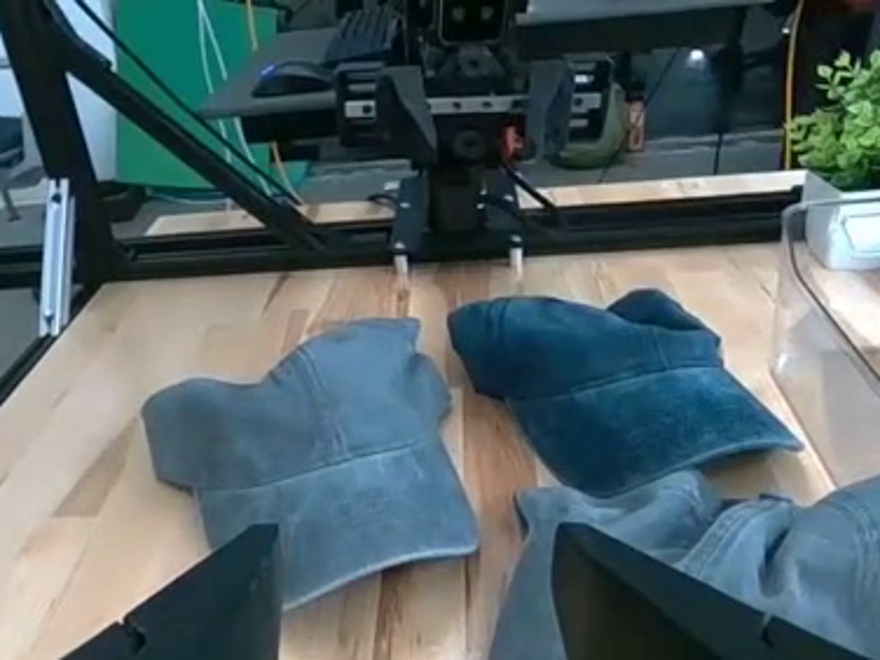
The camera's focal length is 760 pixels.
the blue hat near (633,408) observed depth: 0.433 metres.
the gray fabric near (305,452) observed depth: 0.410 metres.
the stitched grey brim near (373,513) lateral position vs fingertips: 0.004 metres to the left.
approach-axis distance from the jaw tips to the stitched grey brim near (373,513): 0.247 metres.
the gray fabric near (305,452) left/right of gripper: Left.
